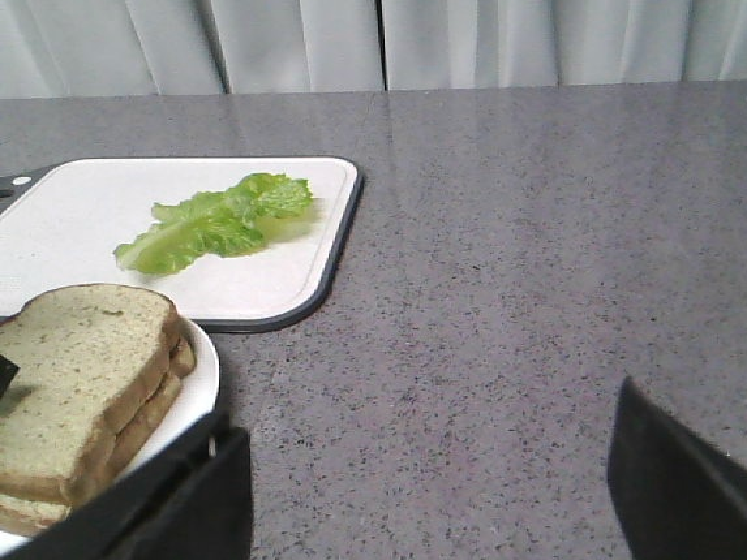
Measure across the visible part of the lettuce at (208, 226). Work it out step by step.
True size ≈ 14.9 cm
Opposite edges: (114, 255), (310, 195)
Size in pixels = √((310 - 114)² + (255 - 195)²) = 205 px
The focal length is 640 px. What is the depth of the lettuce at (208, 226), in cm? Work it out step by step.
Distance from the camera = focal length × true size / size in pixels = 640 × 14.9 / 205 = 46.5 cm
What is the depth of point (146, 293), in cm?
39.4
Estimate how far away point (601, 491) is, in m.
0.315
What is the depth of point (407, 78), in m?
0.756
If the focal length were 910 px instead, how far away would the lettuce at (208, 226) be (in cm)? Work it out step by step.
Distance from the camera = focal length × true size / size in pixels = 910 × 14.9 / 205 = 66.1 cm
